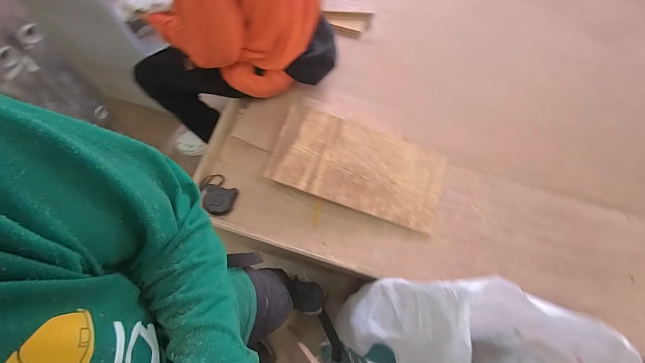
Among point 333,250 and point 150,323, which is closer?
point 150,323

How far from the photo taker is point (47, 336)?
170mm

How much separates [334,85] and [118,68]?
80.1cm

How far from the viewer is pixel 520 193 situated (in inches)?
36.49

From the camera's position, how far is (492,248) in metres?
0.850

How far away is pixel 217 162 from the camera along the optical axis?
952 millimetres

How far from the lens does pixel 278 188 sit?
2.998 ft

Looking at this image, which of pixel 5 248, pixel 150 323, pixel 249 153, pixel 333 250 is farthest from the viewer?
pixel 249 153

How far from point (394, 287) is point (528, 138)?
0.734m

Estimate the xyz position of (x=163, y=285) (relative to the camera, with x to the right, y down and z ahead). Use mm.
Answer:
(-139, 91, 272)

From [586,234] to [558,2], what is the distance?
0.875 metres

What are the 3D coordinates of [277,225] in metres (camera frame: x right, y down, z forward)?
(-0.127, 0.125, 0.875)

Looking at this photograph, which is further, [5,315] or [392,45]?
[392,45]

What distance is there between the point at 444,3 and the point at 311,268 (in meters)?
1.132

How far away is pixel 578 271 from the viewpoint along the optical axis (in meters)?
0.836

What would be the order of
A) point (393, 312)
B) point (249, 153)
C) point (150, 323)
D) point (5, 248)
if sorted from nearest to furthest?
1. point (5, 248)
2. point (150, 323)
3. point (393, 312)
4. point (249, 153)

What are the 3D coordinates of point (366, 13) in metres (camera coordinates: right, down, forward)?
(0.157, -0.605, 1.120)

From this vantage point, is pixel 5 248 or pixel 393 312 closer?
pixel 5 248

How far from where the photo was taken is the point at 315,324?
1134mm

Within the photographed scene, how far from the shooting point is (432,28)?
3.669 ft

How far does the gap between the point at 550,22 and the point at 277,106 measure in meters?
1.047

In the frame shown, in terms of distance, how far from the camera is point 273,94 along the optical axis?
0.974 meters

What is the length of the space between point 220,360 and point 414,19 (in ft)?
4.030
